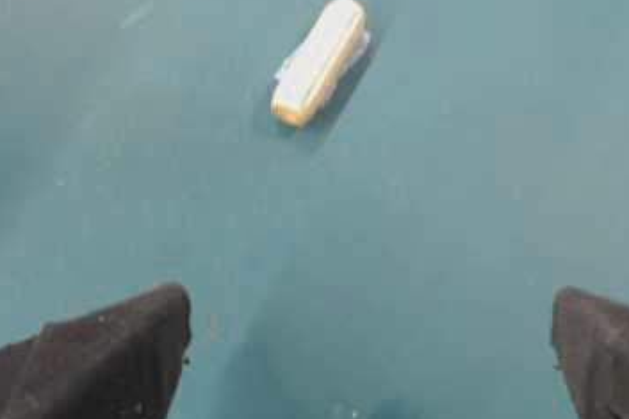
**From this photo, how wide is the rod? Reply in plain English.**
Looks like 1.0 cm.

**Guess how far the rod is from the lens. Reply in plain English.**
Roughly 21.2 cm.

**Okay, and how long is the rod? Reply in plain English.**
Looks like 2.7 cm.

